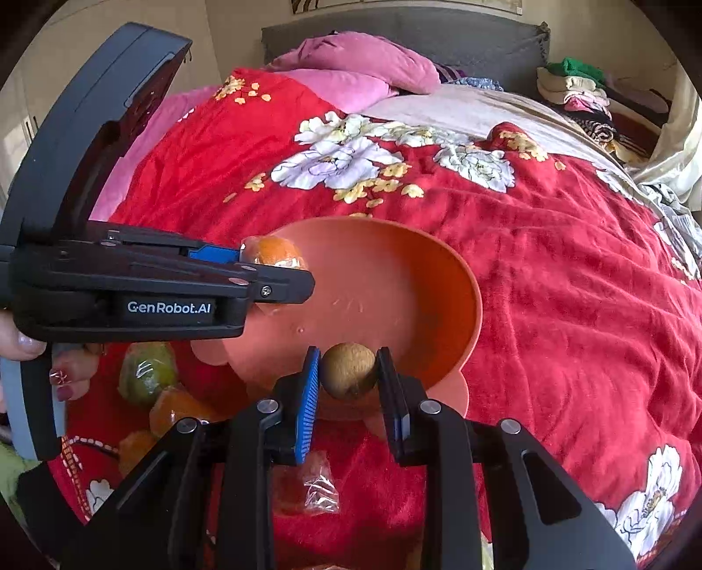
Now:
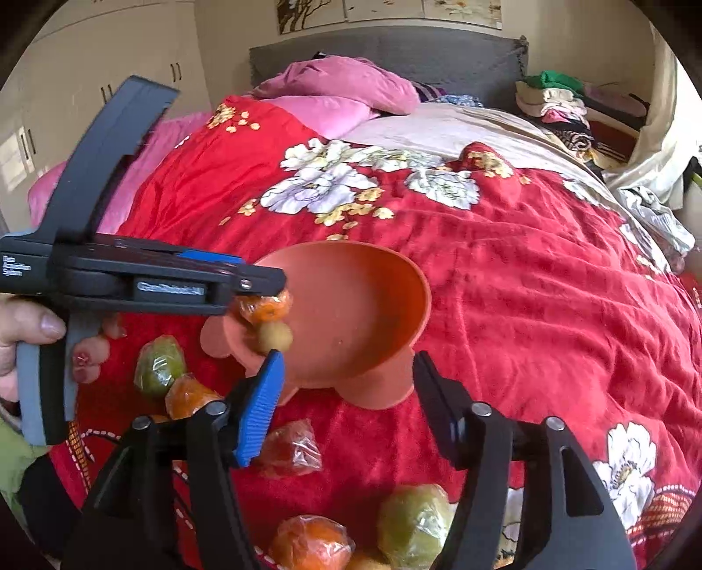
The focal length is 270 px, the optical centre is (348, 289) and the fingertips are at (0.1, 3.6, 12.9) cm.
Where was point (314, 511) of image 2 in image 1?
[329, 553]
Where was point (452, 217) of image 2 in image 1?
[490, 199]
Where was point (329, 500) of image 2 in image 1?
[348, 540]
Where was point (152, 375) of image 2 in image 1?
[137, 382]
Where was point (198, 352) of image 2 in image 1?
[190, 357]
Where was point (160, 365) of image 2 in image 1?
[146, 370]
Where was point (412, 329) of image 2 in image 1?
[464, 339]
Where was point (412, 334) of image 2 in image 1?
[466, 346]
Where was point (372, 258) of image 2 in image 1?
[405, 241]
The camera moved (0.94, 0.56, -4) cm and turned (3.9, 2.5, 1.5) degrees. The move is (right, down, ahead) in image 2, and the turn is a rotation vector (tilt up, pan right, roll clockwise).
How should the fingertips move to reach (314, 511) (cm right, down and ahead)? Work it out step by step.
Same point in image 1: (329, 553)
Lens distortion: too large to triangulate
Depth by eye ~ 11.0 cm
Right of the camera ~ -1.8 cm
Down from the camera ~ 12.3 cm
Offset = (right, down, depth) - fingertips = (-1.8, 12.3, 11.0) - (0.1, 3.6, 12.9) = (-1.9, 8.7, -1.9) cm
Between the fingers? no
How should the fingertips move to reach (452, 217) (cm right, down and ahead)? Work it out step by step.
Same point in image 1: (490, 199)
Lens distortion: too large to triangulate
Depth by eye ~ 26.2 cm
Right of the camera ~ 11.0 cm
Down from the camera ~ -7.6 cm
Offset = (right, down, depth) - fingertips = (11.0, -7.6, 26.2) - (0.1, 3.6, 12.9) = (10.9, -11.2, 13.3) cm
Between the fingers? no
